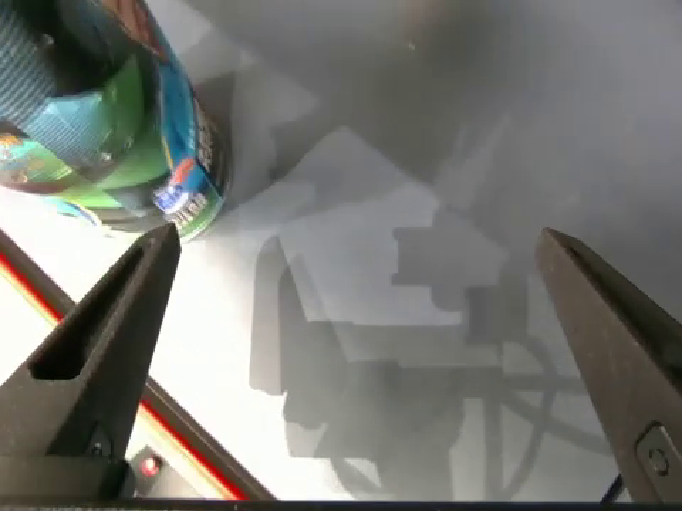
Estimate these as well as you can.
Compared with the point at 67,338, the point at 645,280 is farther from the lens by 0.132 m.
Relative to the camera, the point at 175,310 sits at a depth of 0.196 m.
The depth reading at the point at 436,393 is 0.194 m.
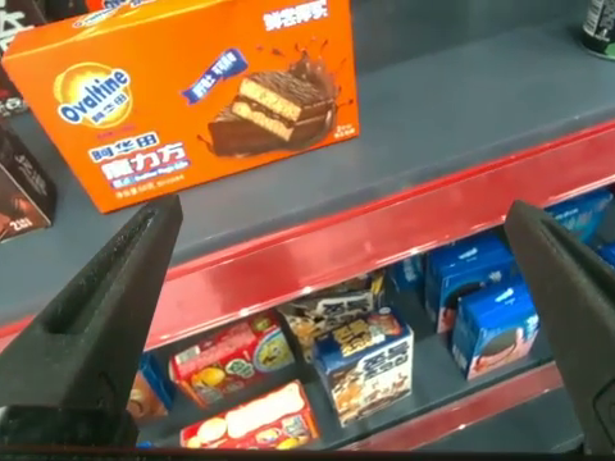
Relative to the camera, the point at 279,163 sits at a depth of 0.281 m.
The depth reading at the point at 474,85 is 0.314 m.
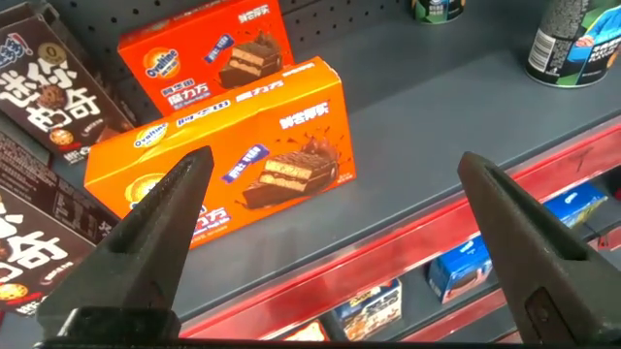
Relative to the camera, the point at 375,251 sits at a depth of 0.247 m.
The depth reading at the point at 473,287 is 0.596 m.
